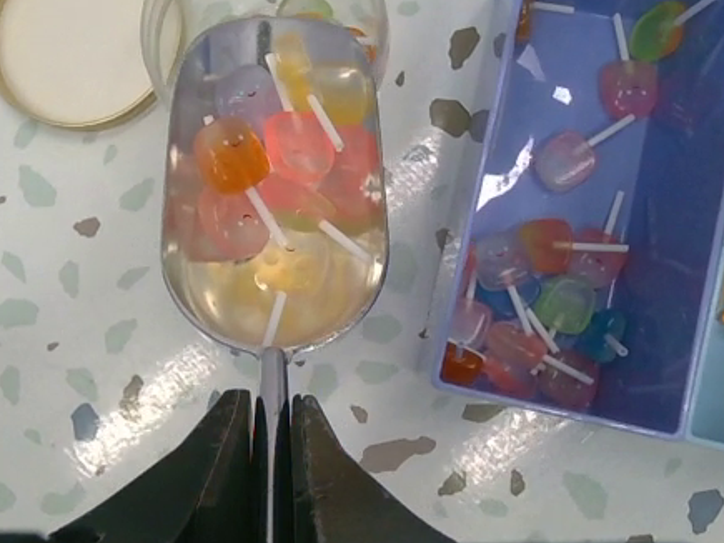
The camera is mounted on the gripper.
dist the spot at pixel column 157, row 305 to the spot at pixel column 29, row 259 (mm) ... 59
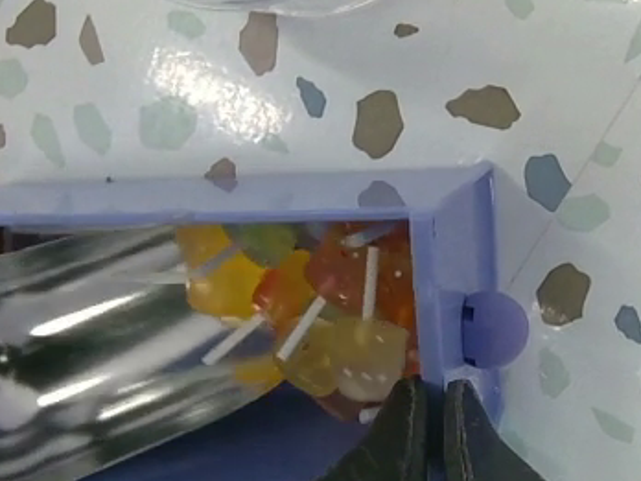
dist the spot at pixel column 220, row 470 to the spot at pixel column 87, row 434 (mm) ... 34
